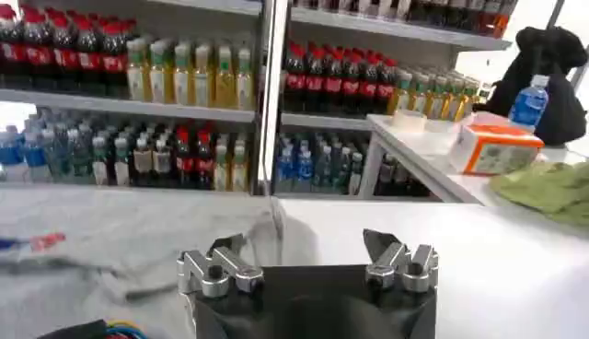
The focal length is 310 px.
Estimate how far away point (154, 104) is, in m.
1.04
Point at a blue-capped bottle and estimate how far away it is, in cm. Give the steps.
Position in the image: (528, 107)
Edge pixels: (518, 95), (544, 107)
Span in pixels = sqrt((544 - 518)^2 + (107 - 95)^2) = 29 px
Actual span ≈ 6.4 cm
Distance from the camera = focal length * actual span / span in pixels = 310 * 6.4 / 29 = 68.4 cm
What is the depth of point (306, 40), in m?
1.34
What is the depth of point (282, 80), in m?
1.01
